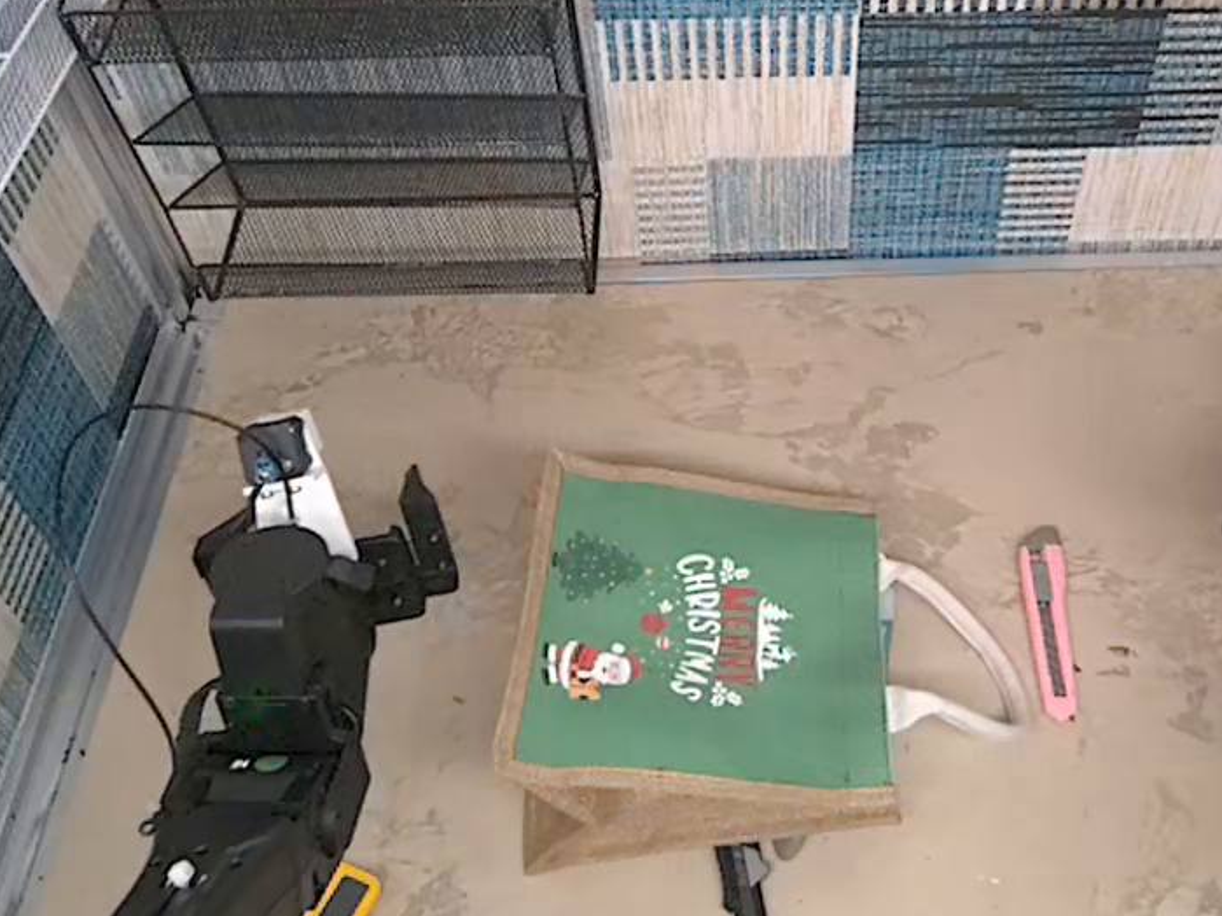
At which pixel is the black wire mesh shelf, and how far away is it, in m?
(277, 90), 1.130 m
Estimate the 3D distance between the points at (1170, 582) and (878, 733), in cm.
31.2
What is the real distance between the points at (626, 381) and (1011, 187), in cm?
39.5
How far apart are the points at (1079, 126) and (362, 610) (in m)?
0.74
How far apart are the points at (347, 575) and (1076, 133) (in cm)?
78.1
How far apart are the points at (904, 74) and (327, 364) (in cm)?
56.2
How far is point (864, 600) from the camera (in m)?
0.92
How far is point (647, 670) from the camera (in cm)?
86.6
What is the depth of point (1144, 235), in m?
1.26
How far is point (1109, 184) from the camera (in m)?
1.22
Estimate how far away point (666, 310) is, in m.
1.21
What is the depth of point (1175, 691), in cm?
96.3
